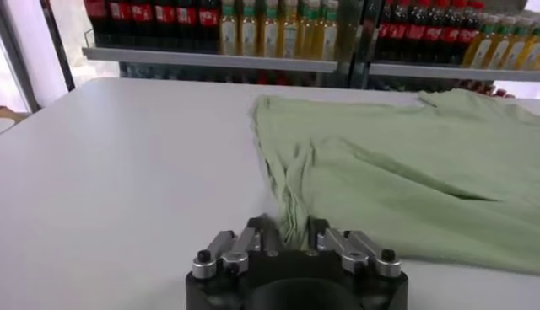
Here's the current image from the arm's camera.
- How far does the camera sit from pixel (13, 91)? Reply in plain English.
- It's 161 cm away.
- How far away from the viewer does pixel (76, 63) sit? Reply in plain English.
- 146 cm.
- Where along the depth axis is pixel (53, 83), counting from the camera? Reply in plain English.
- 161 cm, roughly.
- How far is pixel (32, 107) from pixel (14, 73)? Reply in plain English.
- Estimated: 21 cm.
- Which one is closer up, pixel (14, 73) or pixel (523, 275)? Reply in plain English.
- pixel (523, 275)
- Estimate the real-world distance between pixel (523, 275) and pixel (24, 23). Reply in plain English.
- I'd say 206 cm.
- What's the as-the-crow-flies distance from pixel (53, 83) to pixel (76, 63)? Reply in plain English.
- They're about 30 cm apart.
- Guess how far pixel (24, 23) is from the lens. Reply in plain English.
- Somewhere near 141 cm.
